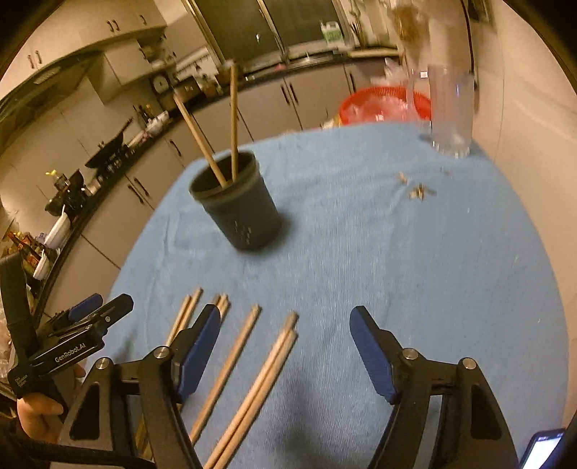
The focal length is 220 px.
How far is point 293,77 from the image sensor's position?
3.352 feet

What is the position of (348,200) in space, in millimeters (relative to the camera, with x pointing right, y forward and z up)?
(84, 277, 64)

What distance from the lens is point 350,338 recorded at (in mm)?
177

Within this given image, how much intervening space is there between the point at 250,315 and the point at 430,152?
14.61 inches

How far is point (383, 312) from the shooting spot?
18.0 cm

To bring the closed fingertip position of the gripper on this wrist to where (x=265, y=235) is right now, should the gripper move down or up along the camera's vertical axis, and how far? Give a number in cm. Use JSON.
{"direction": "up", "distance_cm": 5.3}

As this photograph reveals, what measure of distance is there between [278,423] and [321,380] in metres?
0.055

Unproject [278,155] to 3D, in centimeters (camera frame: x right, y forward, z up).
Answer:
(-1.3, 41.1, 18.6)

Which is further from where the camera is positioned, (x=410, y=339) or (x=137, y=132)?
(x=137, y=132)

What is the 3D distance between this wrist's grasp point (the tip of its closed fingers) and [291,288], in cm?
9.9

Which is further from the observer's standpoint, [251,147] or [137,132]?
[137,132]

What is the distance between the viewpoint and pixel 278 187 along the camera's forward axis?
1.121ft

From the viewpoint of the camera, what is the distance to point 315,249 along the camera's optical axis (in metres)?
0.248

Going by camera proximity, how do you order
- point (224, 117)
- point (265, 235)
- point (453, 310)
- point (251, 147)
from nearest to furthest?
point (453, 310), point (265, 235), point (251, 147), point (224, 117)

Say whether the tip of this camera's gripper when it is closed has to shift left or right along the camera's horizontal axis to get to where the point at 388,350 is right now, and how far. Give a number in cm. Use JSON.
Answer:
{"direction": "right", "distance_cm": 3.8}

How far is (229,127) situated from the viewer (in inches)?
54.33

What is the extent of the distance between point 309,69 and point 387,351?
1403 mm

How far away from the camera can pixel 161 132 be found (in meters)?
1.067

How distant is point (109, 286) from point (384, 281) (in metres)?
1.107

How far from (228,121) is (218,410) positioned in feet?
5.289

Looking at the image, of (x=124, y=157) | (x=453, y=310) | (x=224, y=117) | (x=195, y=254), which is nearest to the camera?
(x=453, y=310)

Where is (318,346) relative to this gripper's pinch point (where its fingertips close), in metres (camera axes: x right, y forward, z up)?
(0.029, 0.053, -0.049)

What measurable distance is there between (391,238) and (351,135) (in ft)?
0.875

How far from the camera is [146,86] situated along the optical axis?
1.282 meters

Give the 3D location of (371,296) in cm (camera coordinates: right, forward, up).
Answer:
(8.1, 19.4, -4.4)

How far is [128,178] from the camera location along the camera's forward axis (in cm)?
89.2

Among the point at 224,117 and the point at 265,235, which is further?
the point at 224,117
